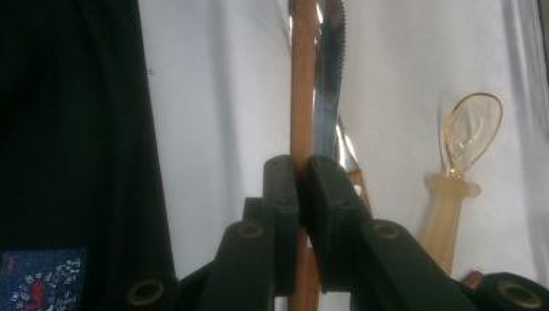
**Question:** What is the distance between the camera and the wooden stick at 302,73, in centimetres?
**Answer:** 8.2 centimetres

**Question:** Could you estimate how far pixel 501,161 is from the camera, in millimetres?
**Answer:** 194 millimetres

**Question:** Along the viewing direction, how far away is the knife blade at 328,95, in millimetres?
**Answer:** 169 millimetres

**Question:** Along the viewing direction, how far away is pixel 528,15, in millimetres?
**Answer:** 199 millimetres

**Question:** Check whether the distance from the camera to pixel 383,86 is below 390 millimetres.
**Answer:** Yes

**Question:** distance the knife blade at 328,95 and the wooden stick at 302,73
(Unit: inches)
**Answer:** 3.6 inches

